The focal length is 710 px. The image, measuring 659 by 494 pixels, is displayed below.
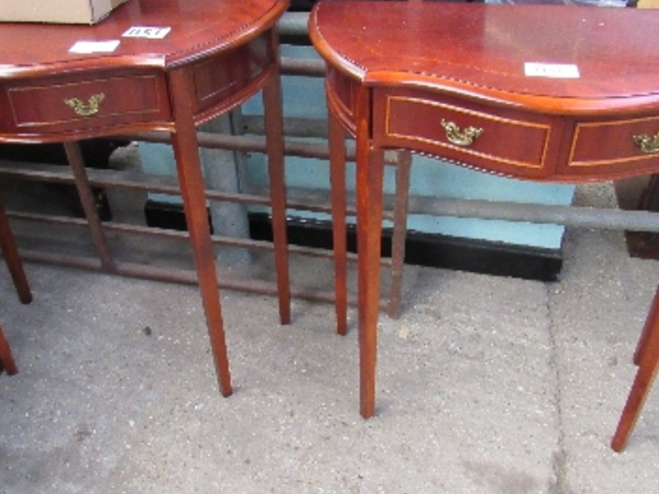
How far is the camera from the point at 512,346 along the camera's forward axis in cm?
182

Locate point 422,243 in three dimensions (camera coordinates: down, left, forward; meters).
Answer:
(-0.01, -0.27, 2.04)

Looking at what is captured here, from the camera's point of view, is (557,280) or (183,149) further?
(557,280)

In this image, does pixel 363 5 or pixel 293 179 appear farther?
pixel 293 179

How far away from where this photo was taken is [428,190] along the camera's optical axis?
1951mm

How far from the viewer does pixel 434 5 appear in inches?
52.7

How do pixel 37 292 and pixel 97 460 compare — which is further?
pixel 37 292

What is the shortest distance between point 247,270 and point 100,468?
736 mm

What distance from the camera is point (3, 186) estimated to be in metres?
2.45

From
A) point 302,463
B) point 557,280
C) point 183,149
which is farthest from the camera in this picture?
point 557,280

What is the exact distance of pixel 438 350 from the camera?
1.81m

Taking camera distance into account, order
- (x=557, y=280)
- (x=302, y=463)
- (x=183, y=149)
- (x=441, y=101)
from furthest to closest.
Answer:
(x=557, y=280)
(x=302, y=463)
(x=183, y=149)
(x=441, y=101)

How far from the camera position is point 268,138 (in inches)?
60.8

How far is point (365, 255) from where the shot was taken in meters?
1.35

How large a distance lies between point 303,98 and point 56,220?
800 millimetres

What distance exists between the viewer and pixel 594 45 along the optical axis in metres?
1.16

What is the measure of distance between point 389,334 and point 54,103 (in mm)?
1029

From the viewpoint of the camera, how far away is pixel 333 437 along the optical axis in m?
1.60

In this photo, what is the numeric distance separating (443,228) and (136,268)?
89cm

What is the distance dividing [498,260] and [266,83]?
93 cm

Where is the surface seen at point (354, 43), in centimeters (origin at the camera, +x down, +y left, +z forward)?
(-34, -4, 117)

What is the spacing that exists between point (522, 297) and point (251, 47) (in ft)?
3.51

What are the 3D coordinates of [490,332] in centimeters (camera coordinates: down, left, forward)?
(22, -42, 186)
